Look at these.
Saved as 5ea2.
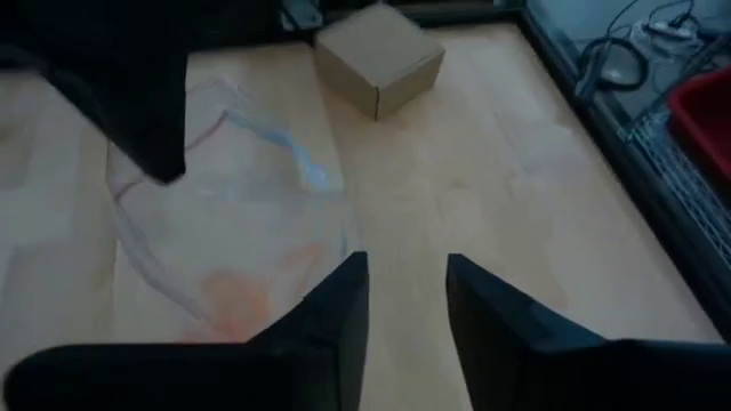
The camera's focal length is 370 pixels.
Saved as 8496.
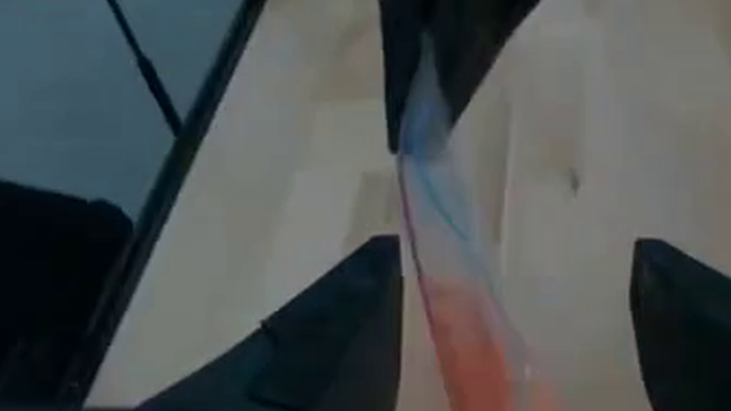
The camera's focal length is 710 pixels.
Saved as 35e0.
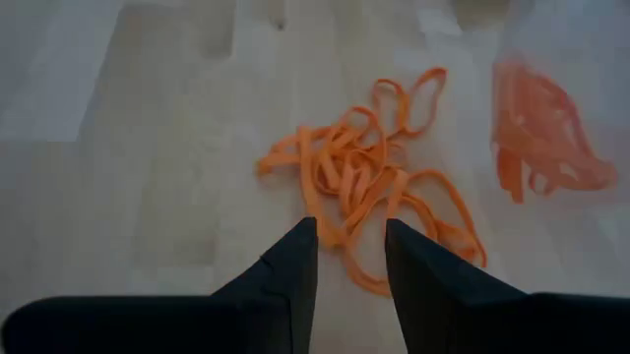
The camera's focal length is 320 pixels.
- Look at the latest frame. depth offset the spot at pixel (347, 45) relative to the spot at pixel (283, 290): 8.4 inches
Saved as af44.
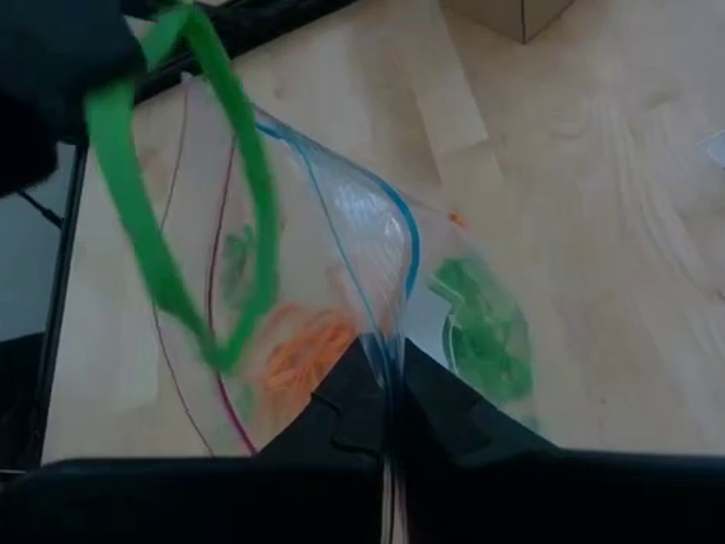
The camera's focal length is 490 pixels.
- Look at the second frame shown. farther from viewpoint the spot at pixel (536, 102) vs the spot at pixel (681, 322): The spot at pixel (536, 102)
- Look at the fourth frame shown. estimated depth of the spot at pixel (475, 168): 14.6 inches
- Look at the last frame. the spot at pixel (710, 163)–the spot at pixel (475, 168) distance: 5.7 inches
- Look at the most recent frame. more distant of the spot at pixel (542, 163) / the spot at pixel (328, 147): The spot at pixel (328, 147)
